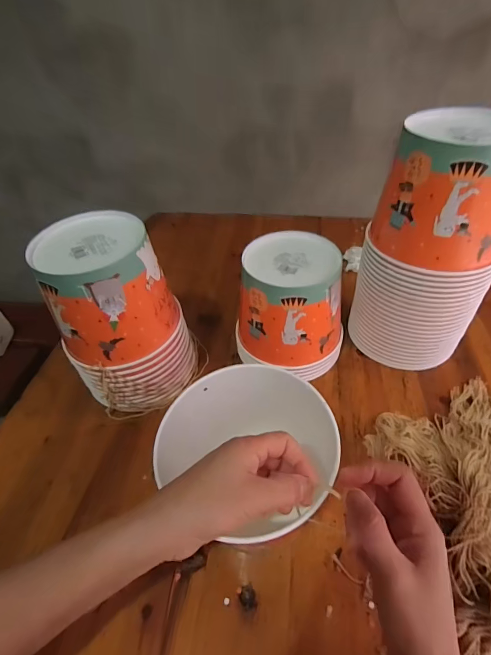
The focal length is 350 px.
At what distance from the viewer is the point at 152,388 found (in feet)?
1.58

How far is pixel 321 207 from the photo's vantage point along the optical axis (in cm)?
80.9

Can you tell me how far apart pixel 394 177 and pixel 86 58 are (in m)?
0.68

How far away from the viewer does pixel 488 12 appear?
0.58 m

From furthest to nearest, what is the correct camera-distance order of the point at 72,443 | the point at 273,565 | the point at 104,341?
1. the point at 72,443
2. the point at 104,341
3. the point at 273,565

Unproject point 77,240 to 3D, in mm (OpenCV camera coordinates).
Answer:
(-195, -101, 406)

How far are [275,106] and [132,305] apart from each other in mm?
565

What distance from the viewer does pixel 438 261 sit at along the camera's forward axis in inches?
15.77

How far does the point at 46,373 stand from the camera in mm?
547

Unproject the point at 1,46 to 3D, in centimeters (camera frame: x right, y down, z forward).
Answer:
(-56.8, -65.4, 81.3)

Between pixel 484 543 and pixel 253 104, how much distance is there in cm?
80.0

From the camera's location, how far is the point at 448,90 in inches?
25.81

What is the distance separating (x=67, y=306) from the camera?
14.93 inches

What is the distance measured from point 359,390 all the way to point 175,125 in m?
0.68

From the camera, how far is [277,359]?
1.604 ft

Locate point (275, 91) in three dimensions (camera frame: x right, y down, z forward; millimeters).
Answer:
(60, -472, 698)

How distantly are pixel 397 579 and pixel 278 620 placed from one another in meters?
0.17

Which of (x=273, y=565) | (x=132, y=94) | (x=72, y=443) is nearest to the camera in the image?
(x=273, y=565)

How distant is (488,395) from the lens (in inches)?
18.56

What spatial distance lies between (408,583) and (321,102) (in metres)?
0.77

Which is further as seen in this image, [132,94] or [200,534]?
[132,94]

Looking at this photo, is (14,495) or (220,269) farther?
(220,269)

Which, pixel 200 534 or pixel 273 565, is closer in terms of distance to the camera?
pixel 200 534
